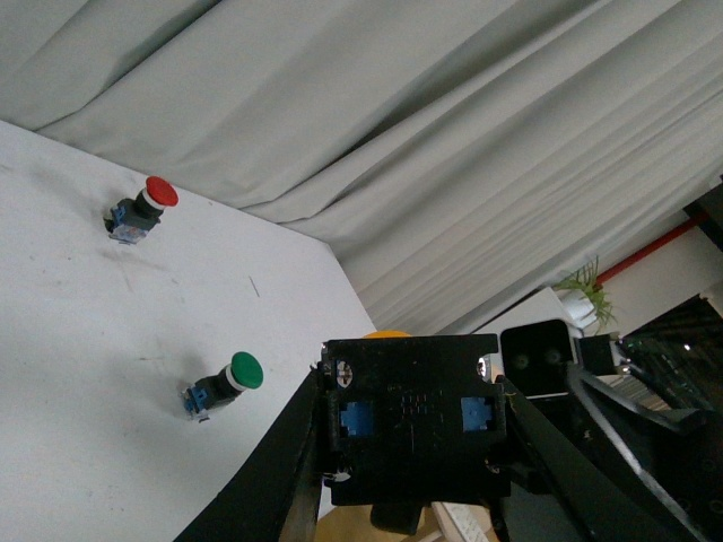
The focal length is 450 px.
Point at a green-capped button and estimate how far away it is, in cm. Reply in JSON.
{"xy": [246, 372], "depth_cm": 43.0}
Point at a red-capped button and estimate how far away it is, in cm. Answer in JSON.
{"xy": [159, 189], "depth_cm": 47.4}
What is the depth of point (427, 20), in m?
0.56
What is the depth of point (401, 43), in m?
0.57
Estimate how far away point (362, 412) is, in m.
0.08
